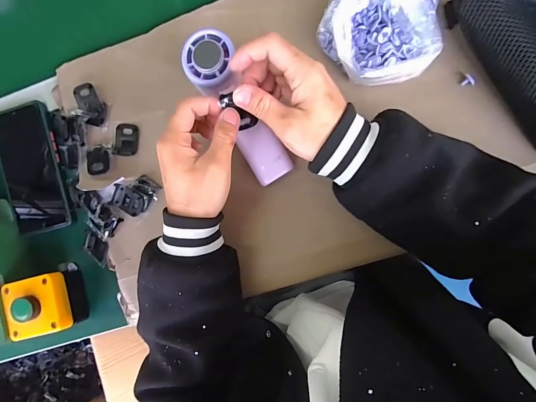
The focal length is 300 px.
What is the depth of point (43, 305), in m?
0.341
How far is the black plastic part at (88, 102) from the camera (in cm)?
37.0
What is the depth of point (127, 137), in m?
0.370
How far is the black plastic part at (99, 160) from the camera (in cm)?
37.2
